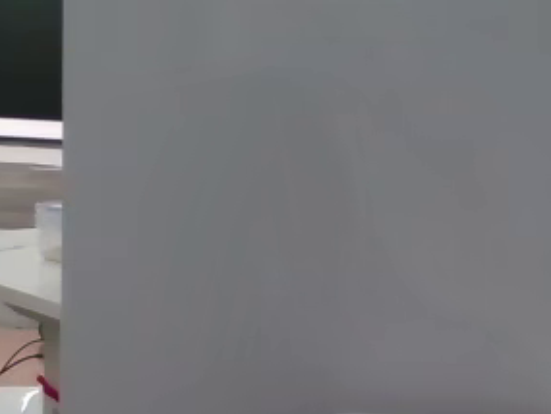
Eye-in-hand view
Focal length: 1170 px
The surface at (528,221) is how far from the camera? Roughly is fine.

About 82 cm.

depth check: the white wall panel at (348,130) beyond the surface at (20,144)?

no

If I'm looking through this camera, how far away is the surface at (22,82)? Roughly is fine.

I'd estimate 440 cm.

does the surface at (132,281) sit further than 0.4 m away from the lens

yes

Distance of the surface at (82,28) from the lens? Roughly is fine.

85 cm or so.

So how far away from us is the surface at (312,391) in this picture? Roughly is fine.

Maybe 86 cm.

